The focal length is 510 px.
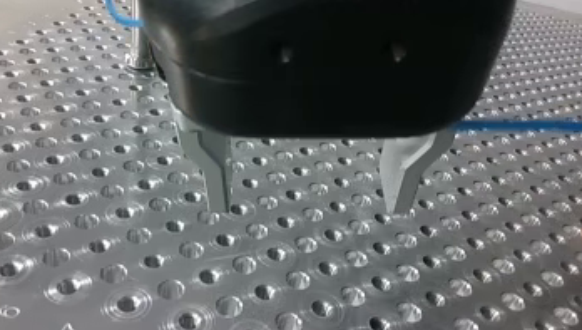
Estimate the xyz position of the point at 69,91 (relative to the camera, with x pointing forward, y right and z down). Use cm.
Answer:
(26.2, -11.5, -3.8)

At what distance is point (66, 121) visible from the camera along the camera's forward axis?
0.240 m

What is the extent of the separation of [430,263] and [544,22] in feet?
1.673

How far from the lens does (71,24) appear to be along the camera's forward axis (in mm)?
337

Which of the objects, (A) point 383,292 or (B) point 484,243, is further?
(B) point 484,243

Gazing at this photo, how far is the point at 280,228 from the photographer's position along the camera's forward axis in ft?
0.666

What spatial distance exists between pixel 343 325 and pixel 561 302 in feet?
0.302

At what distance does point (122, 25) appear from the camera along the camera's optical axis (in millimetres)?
352

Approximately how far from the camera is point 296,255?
192 mm

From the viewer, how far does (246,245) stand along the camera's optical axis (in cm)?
19.1

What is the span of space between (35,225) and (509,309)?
0.175m

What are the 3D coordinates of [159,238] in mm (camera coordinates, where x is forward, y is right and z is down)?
(184, -48, 27)

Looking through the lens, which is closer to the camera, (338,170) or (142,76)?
(338,170)

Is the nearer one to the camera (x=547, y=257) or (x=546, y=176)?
(x=547, y=257)

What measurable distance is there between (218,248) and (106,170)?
0.212 feet

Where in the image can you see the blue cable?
(534,128)

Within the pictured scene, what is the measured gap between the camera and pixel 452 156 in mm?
283

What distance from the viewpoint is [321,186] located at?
235 millimetres
